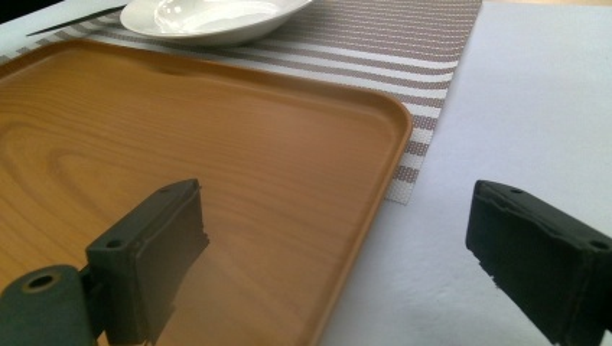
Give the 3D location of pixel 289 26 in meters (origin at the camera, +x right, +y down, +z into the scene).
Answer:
(-0.016, -0.148, 0.317)

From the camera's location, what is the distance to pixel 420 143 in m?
0.19

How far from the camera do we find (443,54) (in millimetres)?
256

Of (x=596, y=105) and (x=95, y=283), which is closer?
(x=95, y=283)

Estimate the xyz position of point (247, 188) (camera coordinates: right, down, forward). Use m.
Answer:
(-0.032, 0.008, 0.172)

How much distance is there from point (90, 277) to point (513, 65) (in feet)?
0.95

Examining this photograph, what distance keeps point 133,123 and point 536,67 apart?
0.989ft

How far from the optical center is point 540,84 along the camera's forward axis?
0.22 metres

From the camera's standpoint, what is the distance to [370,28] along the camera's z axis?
300 mm

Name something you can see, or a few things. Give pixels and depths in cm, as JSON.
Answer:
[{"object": "tray", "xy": [181, 130], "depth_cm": 21.2}, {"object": "plate", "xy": [208, 18], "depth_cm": 35.2}]

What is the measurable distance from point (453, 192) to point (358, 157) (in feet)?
0.17

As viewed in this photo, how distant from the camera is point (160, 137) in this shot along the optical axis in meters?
0.21

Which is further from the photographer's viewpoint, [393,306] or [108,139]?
[108,139]

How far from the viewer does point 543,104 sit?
206 mm

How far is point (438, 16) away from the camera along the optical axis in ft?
1.01

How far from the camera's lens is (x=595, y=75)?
8.70 inches

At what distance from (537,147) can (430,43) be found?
0.13m

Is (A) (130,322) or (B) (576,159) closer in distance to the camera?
(A) (130,322)
